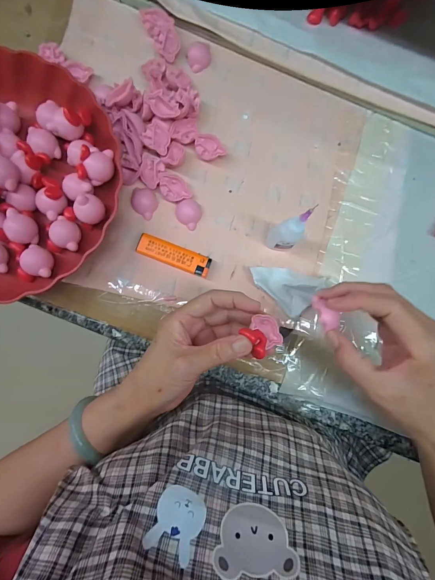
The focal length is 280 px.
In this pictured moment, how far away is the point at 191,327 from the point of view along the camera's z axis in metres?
0.253

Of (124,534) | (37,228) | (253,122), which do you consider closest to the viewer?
(124,534)

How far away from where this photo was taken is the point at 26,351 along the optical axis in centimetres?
155.5

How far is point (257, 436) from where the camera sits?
244 millimetres

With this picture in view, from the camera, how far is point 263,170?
33.2 centimetres

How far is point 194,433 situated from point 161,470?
0.147 ft

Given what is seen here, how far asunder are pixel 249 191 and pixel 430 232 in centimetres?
21.8

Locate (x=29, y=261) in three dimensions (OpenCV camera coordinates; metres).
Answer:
(-0.190, -0.029, 0.289)

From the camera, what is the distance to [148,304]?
31.7 cm

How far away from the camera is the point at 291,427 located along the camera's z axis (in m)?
0.264

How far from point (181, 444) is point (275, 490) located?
0.259ft

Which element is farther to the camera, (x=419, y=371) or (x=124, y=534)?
(x=419, y=371)

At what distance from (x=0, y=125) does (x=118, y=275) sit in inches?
7.67

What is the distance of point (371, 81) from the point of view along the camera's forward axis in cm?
32.6

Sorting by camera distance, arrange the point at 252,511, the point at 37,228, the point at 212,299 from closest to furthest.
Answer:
the point at 252,511
the point at 212,299
the point at 37,228

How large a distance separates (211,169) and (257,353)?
216 mm

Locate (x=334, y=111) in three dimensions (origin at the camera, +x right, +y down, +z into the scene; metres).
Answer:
(0.140, -0.213, 0.339)

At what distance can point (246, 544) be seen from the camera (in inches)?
7.10

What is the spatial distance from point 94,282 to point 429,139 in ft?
1.392

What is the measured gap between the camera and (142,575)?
0.154 metres

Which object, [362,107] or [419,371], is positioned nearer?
[419,371]

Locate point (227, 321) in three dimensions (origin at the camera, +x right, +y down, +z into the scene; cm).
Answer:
(0.9, 3.1, 27.5)

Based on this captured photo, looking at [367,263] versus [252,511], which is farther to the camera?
[367,263]
